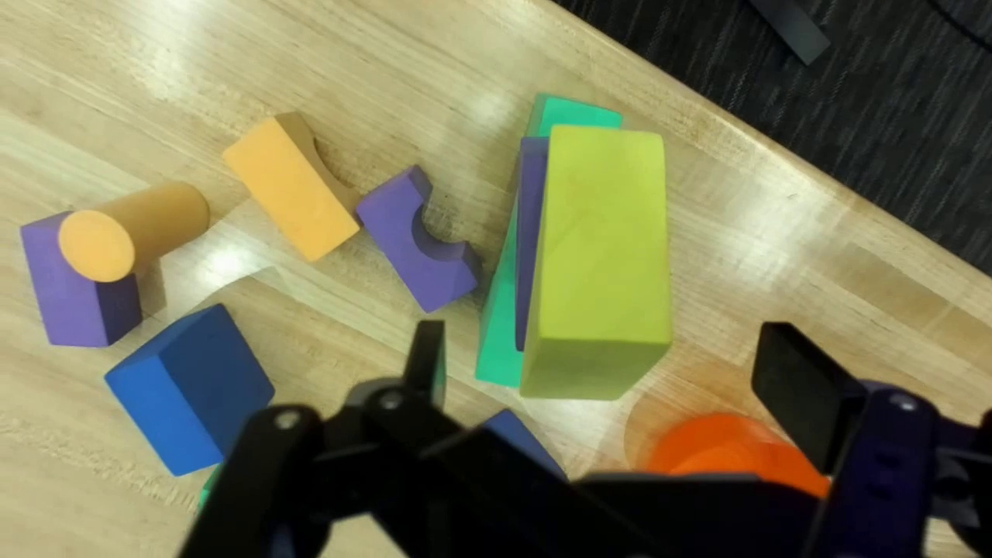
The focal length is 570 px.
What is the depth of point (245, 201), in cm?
35.6
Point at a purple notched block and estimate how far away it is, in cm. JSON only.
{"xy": [411, 241], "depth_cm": 32.1}
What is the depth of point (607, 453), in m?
0.414
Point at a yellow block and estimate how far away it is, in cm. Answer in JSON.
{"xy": [604, 241], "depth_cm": 16.7}
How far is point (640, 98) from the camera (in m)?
0.329
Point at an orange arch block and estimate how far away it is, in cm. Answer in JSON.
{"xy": [291, 185], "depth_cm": 31.3}
